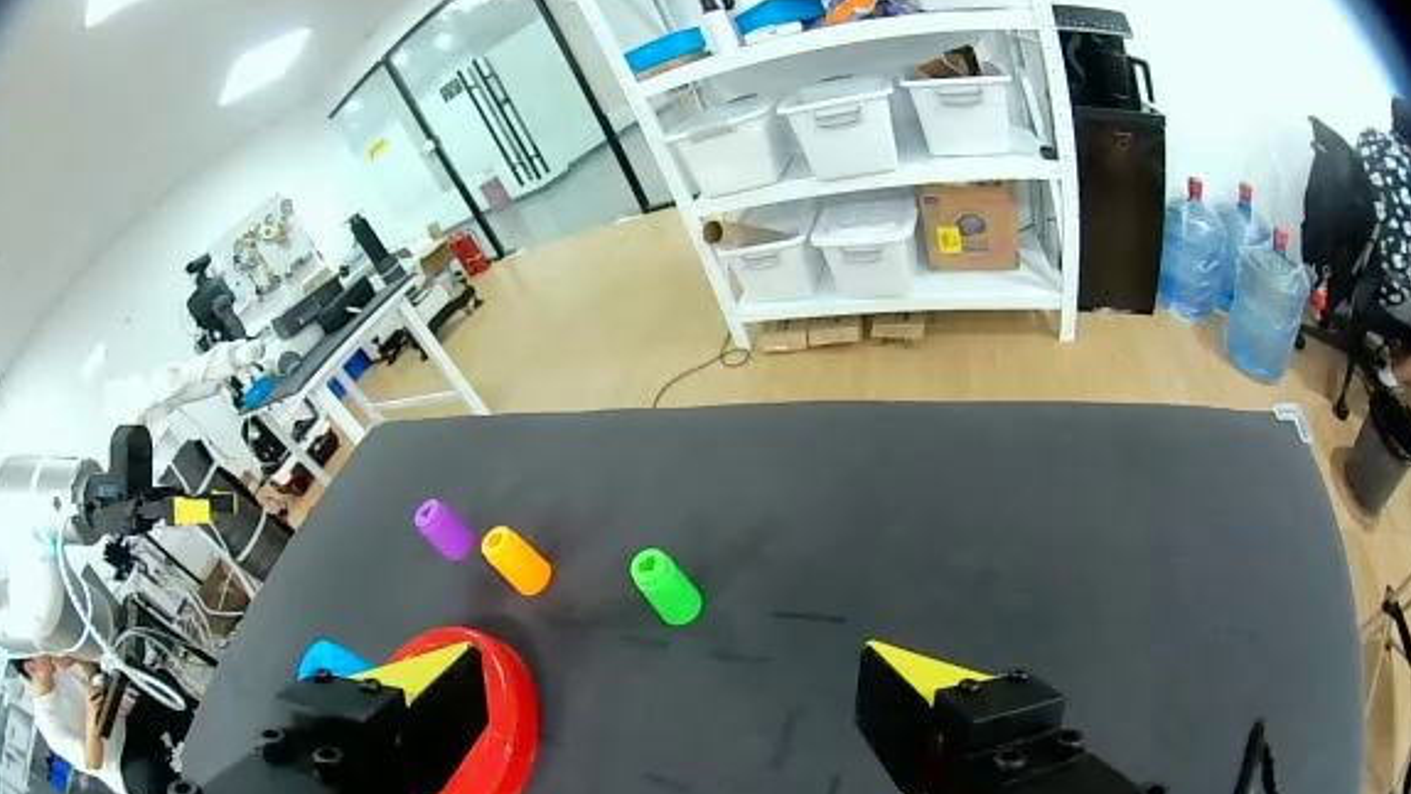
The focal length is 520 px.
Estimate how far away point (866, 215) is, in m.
1.34
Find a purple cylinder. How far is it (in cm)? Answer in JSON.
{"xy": [436, 522], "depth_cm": 42.0}
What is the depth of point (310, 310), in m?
1.59
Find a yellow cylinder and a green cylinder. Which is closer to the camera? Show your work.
Yellow cylinder: at (517, 561), depth ~ 36.8 cm
Green cylinder: at (660, 578), depth ~ 29.3 cm
Depths: 29.3 < 36.8
Answer: green cylinder
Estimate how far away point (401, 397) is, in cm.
290.5
